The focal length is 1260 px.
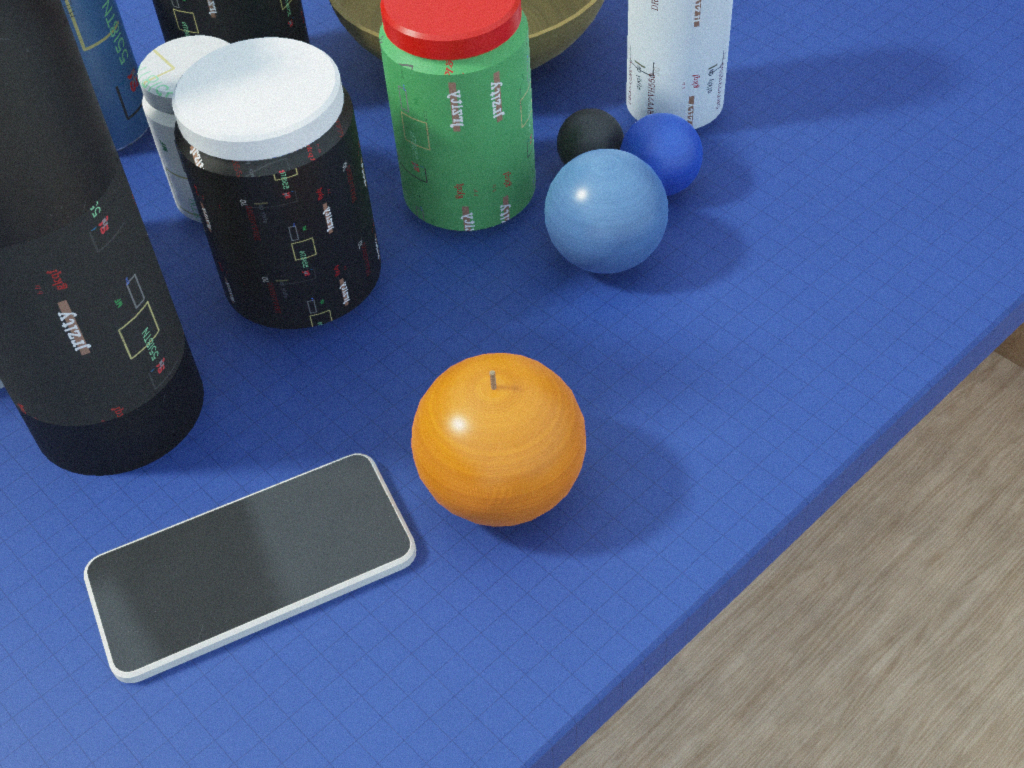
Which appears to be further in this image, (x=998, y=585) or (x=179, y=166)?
(x=998, y=585)

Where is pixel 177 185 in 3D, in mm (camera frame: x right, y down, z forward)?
(-191, -113, 716)

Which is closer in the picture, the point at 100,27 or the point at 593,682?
the point at 593,682

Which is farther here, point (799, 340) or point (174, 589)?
point (799, 340)

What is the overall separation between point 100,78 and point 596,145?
0.973ft

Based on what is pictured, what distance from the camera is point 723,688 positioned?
58.85 inches

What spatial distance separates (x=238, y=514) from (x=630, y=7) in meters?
0.365

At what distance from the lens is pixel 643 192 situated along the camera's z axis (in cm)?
65.1

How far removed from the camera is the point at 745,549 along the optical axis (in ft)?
1.890

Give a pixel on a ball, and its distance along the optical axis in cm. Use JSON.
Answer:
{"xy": [606, 211], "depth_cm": 64.6}

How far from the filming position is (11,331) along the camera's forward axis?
1.781ft

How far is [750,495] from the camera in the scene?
595 millimetres

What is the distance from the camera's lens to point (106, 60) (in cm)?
74.1

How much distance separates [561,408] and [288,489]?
143mm

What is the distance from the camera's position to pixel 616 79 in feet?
2.653

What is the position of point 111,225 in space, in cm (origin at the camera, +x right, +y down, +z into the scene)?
(-17.0, -6.7, 53.3)

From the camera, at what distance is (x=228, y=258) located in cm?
64.5

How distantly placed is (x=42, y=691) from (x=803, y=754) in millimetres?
1079
